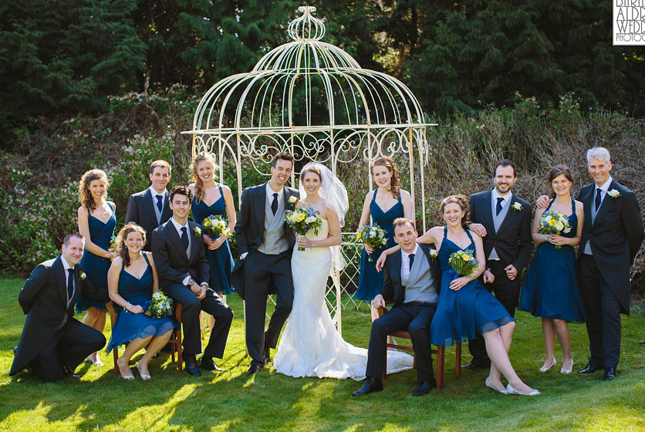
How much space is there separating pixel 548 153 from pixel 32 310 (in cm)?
872

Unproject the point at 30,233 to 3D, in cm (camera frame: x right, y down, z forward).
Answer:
(-505, 30, 1070)

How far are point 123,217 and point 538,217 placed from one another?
7556mm

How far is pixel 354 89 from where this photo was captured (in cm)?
1546

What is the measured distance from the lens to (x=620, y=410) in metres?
4.07

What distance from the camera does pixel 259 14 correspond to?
14.6 metres

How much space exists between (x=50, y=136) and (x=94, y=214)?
895 centimetres

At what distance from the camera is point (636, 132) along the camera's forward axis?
9707 millimetres

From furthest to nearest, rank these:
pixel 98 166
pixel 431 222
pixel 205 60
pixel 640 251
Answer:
pixel 205 60
pixel 98 166
pixel 431 222
pixel 640 251

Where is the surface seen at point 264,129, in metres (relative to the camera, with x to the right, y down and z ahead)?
(-0.63, -0.94, 6.70)

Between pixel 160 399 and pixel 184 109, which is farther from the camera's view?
pixel 184 109

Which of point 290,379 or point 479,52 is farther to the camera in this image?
point 479,52

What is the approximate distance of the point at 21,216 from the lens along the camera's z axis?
11.0m

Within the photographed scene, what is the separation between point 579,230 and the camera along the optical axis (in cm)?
535

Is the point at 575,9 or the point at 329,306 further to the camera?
the point at 575,9

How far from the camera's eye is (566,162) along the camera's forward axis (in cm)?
913

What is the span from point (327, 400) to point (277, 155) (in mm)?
2312

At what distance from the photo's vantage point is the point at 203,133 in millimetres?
6557

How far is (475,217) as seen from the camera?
5.52m

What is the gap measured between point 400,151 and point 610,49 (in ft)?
18.7

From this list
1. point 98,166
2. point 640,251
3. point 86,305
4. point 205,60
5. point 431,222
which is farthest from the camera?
point 205,60

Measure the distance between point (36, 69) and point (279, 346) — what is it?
1093 cm

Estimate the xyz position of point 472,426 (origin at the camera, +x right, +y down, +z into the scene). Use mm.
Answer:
(1037, 1458, 4253)
